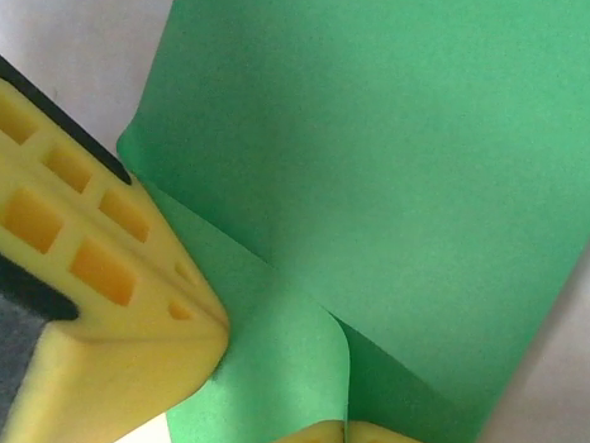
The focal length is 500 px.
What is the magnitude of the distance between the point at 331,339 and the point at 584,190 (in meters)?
0.050

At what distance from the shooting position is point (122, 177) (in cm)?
10.0

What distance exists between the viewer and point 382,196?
0.294 feet

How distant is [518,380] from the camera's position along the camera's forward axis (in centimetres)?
7.6

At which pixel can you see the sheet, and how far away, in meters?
(441, 141), 0.085 meters

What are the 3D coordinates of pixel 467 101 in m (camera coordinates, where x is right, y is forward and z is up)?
(0.029, 0.083, 0.020)

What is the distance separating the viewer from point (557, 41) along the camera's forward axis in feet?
0.249

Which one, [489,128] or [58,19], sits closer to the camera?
[489,128]

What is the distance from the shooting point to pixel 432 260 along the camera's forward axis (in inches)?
3.32

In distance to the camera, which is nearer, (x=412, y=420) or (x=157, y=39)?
(x=412, y=420)

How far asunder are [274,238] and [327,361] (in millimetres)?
26

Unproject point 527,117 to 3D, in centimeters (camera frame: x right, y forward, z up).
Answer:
(3.7, 7.8, 1.7)

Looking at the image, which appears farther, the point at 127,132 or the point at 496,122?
the point at 127,132

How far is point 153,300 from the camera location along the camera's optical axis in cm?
7.6

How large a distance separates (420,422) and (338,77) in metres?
0.065

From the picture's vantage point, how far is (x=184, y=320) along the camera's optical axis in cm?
8.0

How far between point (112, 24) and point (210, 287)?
0.233ft

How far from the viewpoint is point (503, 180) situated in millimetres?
79
